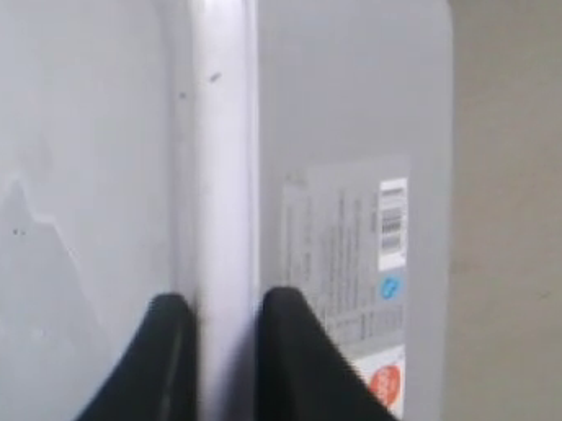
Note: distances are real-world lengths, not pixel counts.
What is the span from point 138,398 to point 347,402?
0.022 m

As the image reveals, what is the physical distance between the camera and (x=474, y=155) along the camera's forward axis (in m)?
0.317

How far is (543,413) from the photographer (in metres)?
0.282

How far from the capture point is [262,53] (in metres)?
0.113

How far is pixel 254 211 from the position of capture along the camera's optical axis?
0.368ft

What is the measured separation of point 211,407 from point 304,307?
0.71 inches

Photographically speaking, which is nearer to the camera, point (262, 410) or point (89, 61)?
point (262, 410)

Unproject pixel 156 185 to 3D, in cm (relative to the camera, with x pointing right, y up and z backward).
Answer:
(-1.9, 0.4, -12.4)

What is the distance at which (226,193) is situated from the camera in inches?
4.29

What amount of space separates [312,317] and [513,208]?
208mm

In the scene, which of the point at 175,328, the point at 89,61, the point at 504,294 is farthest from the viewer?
the point at 504,294

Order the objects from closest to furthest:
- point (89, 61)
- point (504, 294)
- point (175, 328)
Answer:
point (175, 328) → point (89, 61) → point (504, 294)

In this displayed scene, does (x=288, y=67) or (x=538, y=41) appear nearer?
(x=288, y=67)

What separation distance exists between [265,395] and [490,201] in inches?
8.66

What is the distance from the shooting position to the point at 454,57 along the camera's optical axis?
1.089 feet

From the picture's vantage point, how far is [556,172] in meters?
0.290

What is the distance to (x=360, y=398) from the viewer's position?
8.9cm

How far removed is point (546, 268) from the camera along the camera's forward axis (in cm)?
28.8

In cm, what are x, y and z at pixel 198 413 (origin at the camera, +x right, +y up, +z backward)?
(-1.1, -2.7, -11.0)

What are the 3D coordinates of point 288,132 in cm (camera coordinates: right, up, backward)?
(0.1, 1.2, -12.0)

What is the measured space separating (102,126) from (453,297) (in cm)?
21.2
